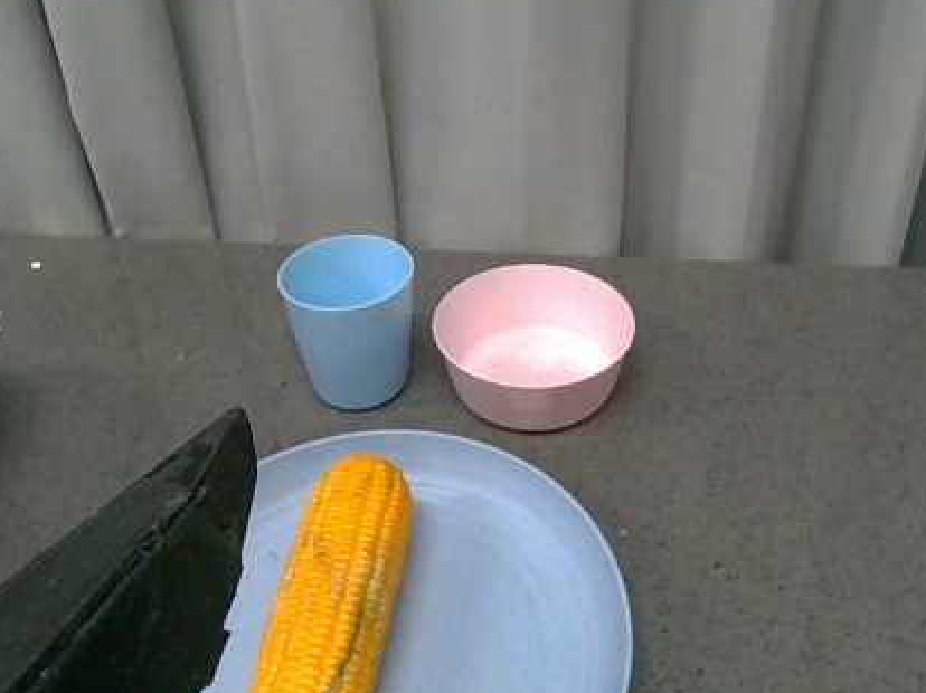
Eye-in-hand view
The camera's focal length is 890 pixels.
[request] In an image editor, if I drag the gripper horizontally until it overlaps the corn, which direction, right or left, do I drag?
[reply] left
[request] Suppose the image is mirrored across its horizontal midline. Is the corn then right or left of centre?
[reply] left
